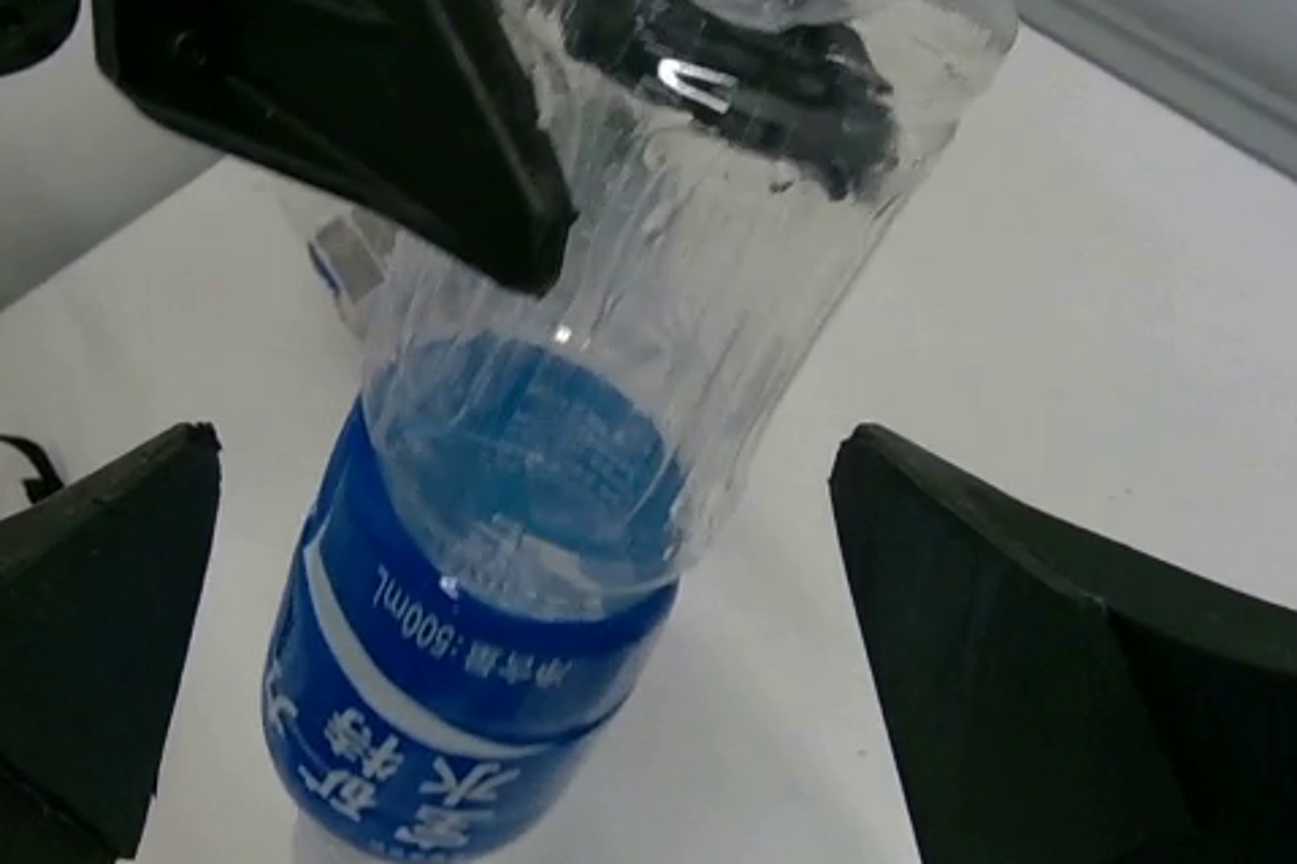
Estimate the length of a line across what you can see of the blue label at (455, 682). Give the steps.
Real size: about 5.5 cm
Endpoints: (288, 587), (580, 753)
Size in pixels = sqrt((580 - 288)^2 + (753 - 587)^2) = 336 px
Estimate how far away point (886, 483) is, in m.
0.13
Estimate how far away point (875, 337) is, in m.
0.57
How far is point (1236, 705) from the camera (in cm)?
6.4
